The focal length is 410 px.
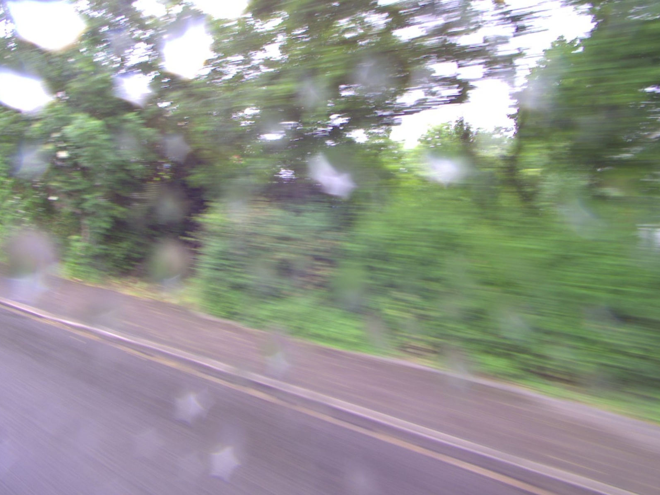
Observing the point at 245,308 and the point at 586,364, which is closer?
the point at 586,364

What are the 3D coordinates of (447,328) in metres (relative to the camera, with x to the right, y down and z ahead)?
(1.64, 1.10, 5.79)

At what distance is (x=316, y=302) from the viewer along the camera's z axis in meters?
6.86

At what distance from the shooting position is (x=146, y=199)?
1184 cm

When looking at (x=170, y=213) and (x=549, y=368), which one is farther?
(x=170, y=213)

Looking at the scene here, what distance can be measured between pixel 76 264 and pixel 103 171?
8.35 ft

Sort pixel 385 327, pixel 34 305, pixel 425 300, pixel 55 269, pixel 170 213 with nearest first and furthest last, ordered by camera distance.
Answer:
pixel 425 300, pixel 385 327, pixel 34 305, pixel 55 269, pixel 170 213

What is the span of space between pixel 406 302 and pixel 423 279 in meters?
0.46

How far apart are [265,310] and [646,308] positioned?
5.12m

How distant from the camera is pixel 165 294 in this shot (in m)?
9.05

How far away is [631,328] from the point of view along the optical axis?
506 cm

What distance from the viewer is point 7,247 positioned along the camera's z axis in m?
11.9

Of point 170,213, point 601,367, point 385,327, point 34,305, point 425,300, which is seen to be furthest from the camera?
point 170,213

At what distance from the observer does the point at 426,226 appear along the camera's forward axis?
5.66 m

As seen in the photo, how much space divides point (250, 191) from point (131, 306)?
3226 millimetres

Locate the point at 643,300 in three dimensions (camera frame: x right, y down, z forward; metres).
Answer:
(3.47, 0.58, 4.72)

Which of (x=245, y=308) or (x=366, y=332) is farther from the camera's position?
(x=245, y=308)

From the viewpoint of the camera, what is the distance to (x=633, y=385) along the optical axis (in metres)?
5.25

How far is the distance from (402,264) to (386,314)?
825 mm

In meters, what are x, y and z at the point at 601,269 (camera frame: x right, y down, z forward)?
(3.07, 0.25, 4.81)

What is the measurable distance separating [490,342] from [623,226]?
2.03 m

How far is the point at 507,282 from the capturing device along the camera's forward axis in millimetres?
5416

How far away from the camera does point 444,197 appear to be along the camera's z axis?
248 inches
